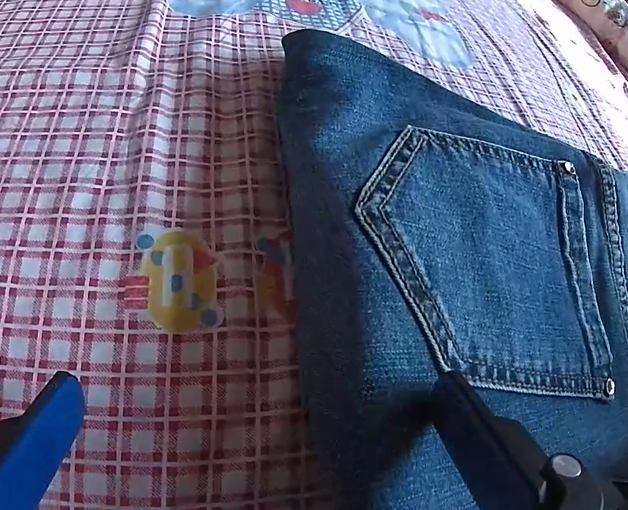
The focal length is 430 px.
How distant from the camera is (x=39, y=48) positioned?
0.614ft

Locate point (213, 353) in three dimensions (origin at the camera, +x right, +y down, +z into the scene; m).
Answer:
(-0.035, 0.035, 0.143)

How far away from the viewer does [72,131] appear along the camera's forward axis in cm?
16.8

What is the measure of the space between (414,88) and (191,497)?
0.211 metres

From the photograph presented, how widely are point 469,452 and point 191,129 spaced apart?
172mm

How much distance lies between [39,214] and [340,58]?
0.508 feet

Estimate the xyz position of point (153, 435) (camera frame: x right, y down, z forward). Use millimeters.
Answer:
(-51, 60, 124)

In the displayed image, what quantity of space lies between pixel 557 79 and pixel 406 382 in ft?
1.392

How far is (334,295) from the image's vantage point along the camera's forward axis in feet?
0.459

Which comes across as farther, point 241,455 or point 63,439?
point 241,455

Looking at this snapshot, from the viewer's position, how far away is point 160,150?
176mm

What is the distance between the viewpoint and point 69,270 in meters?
0.139

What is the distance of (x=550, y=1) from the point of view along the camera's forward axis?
1.959ft

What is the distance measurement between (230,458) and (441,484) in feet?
0.225

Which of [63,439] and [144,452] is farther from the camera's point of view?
[144,452]

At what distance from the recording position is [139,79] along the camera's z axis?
0.193 metres

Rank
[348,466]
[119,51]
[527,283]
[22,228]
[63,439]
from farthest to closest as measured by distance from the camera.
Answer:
[119,51]
[527,283]
[22,228]
[348,466]
[63,439]

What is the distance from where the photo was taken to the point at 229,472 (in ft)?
0.414

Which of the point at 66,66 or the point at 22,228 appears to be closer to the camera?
the point at 22,228

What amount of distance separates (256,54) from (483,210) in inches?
6.11

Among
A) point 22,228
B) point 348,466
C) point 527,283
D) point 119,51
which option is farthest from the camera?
point 119,51

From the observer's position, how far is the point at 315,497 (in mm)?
130

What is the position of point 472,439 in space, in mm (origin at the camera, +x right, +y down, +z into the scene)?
(38, 42, 89)
